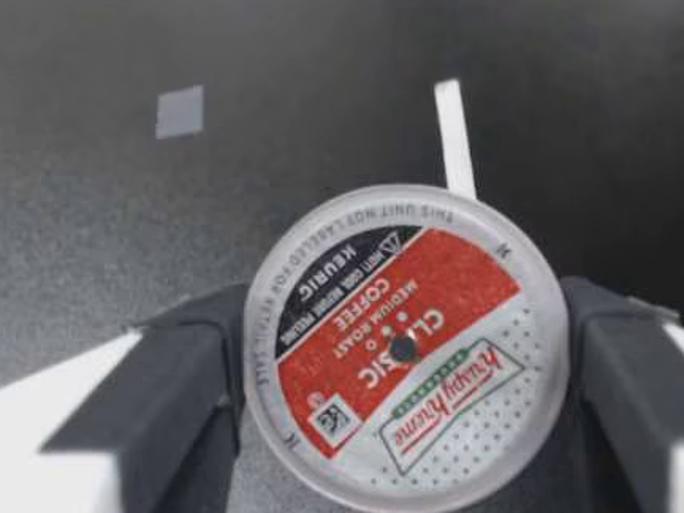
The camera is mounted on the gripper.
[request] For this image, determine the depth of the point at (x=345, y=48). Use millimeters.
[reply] 409 mm
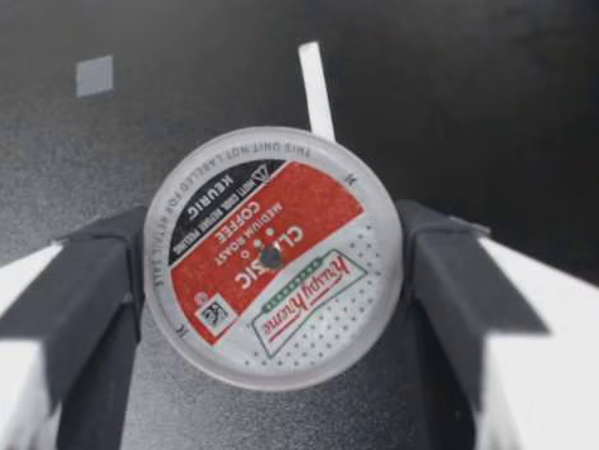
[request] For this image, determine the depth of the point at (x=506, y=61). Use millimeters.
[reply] 359 mm
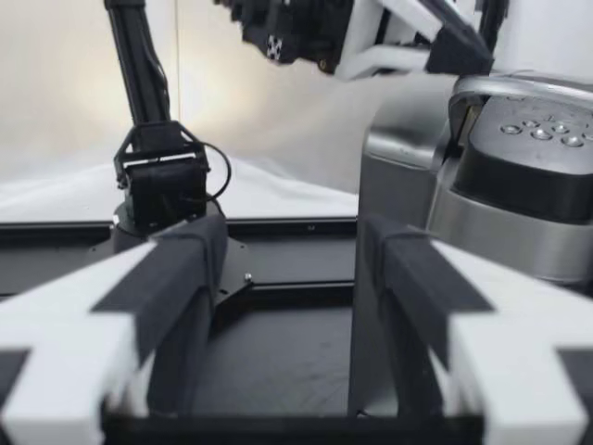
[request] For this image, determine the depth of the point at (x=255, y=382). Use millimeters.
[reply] 600 mm
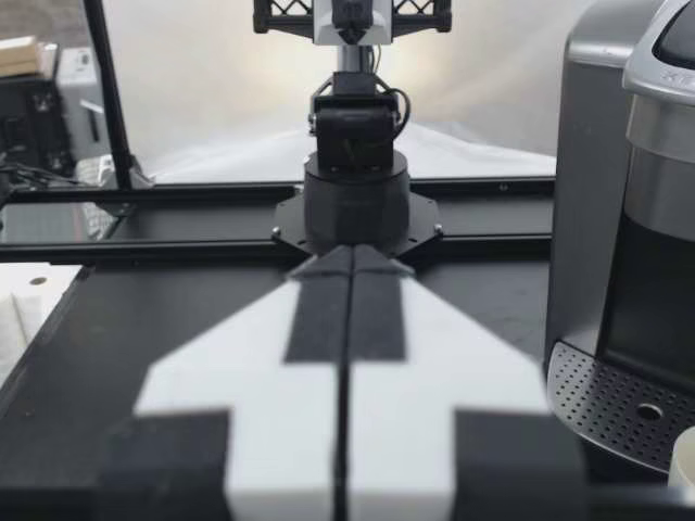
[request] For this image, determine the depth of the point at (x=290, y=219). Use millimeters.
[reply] 839 mm
